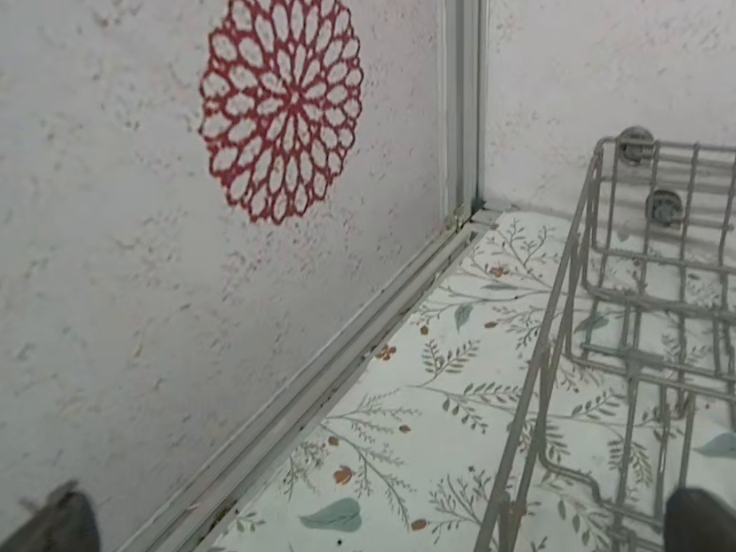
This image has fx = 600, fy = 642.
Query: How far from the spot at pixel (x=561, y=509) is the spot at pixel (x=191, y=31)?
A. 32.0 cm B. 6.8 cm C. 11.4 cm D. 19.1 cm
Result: A
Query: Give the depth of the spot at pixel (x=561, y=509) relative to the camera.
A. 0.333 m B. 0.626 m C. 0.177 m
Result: A
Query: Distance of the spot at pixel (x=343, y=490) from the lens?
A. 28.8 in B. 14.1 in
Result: B
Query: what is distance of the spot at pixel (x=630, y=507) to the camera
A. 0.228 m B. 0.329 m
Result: B
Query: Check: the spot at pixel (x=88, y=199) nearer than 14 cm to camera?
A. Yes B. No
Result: B
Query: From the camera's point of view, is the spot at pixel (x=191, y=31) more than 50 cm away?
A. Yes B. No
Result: B
